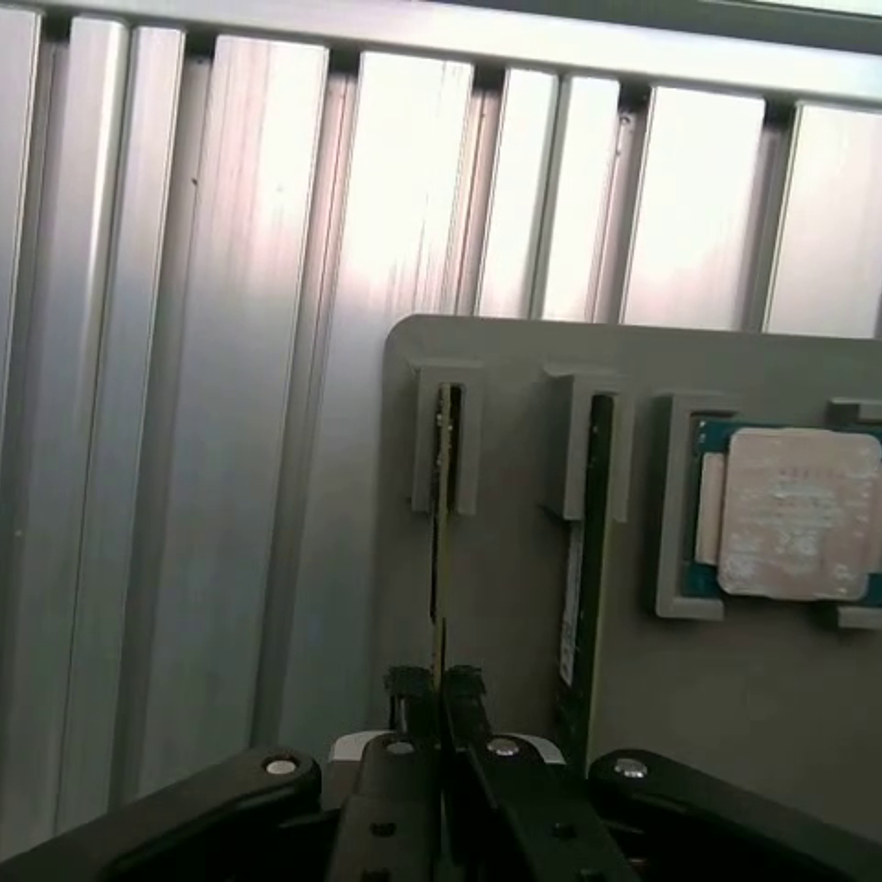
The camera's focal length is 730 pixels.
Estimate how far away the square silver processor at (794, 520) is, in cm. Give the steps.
True span ~ 4.4 cm
Edge pixels: (788, 600), (802, 428)
Span in pixels = sqrt((802 - 788)**2 + (600 - 428)**2) = 173 px
Depth = focal length * true span / span in pixels = 730 * 4.4 / 173 = 18.6 cm
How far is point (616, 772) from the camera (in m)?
0.097
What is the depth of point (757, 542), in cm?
18.2
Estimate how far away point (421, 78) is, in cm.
19.5
